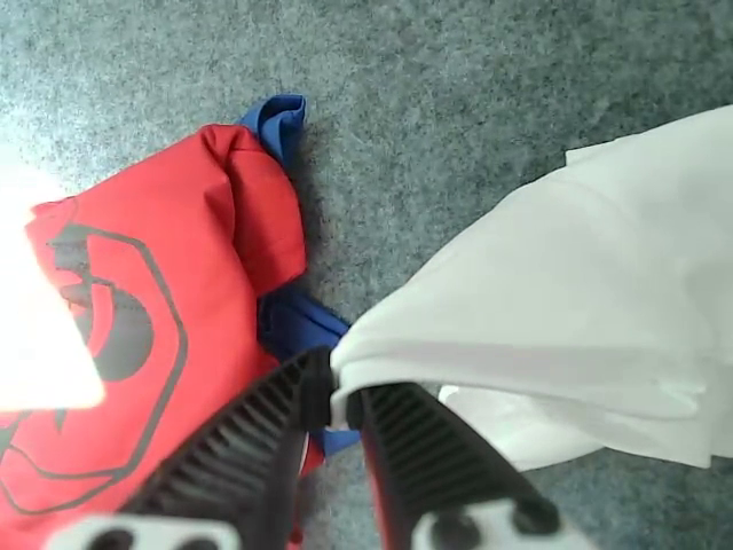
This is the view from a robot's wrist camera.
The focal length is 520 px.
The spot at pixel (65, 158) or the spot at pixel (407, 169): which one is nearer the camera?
The spot at pixel (407, 169)
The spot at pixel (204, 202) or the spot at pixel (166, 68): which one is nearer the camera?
The spot at pixel (204, 202)
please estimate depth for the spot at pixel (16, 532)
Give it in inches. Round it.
About 8 inches
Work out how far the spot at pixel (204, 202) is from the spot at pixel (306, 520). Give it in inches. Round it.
About 6 inches
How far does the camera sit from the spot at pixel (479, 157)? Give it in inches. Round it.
About 9 inches
